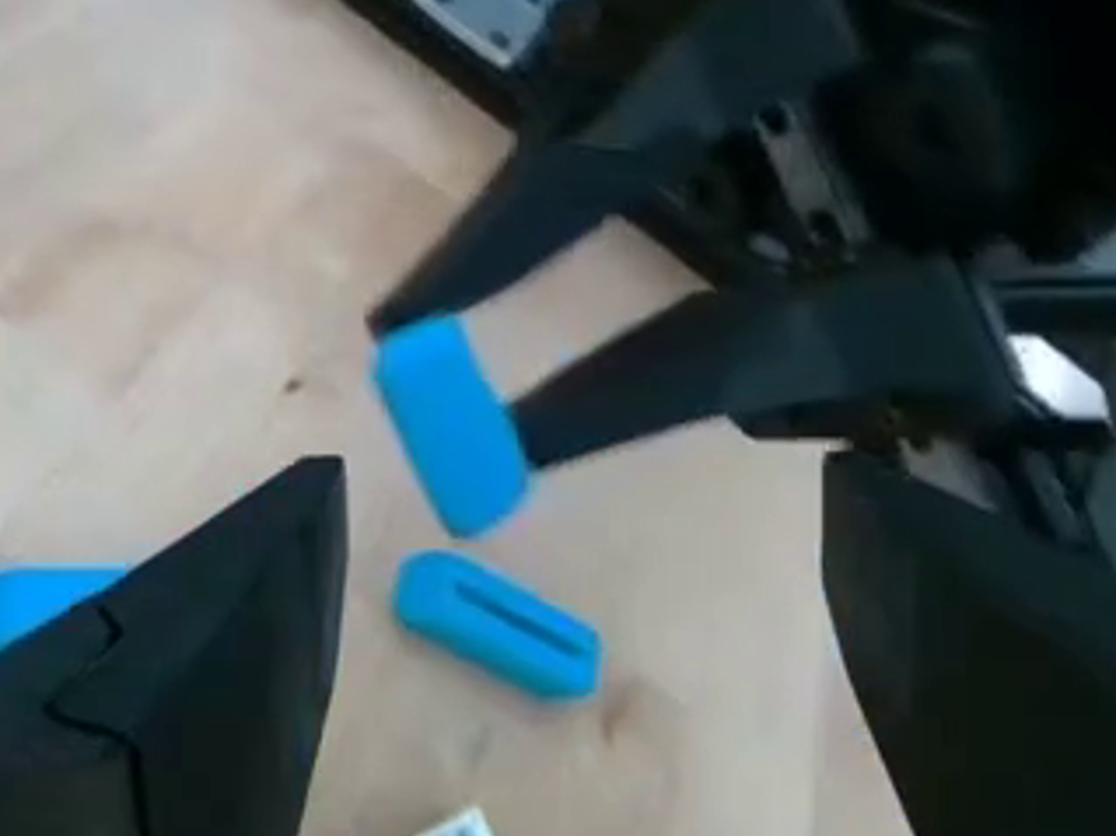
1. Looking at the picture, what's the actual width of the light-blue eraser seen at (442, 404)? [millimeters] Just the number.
12
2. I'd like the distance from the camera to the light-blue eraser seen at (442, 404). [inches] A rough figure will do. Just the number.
5
